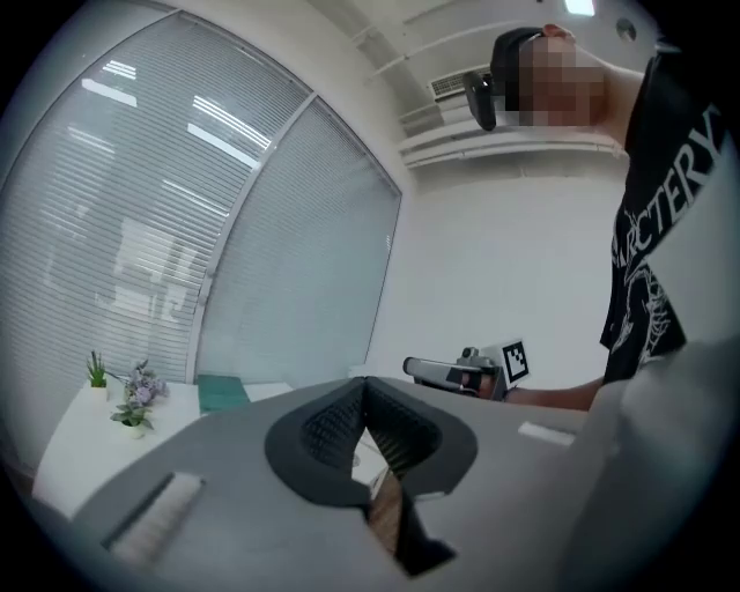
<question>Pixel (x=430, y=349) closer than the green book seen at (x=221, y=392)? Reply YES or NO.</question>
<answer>NO</answer>
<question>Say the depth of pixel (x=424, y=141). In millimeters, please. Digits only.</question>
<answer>1238</answer>
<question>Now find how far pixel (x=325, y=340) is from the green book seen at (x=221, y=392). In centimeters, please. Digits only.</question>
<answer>58.0</answer>
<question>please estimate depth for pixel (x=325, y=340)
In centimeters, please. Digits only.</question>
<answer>95.1</answer>
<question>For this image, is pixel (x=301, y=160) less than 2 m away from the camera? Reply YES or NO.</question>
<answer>YES</answer>
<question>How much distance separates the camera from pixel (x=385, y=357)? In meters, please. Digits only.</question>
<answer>1.250</answer>
